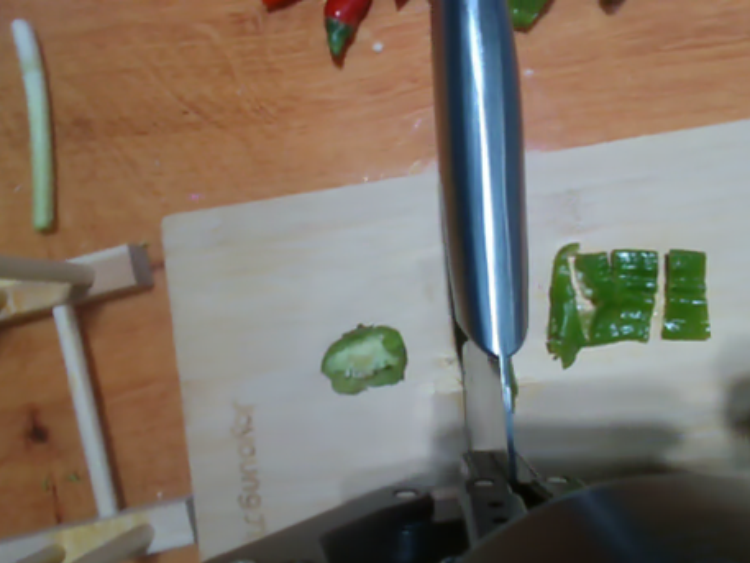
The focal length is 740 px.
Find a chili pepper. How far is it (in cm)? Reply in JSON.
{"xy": [686, 317], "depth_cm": 29.5}
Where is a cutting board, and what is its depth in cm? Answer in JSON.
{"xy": [296, 268], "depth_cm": 31.9}
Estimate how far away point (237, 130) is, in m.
0.343
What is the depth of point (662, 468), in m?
0.296
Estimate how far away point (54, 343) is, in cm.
35.1
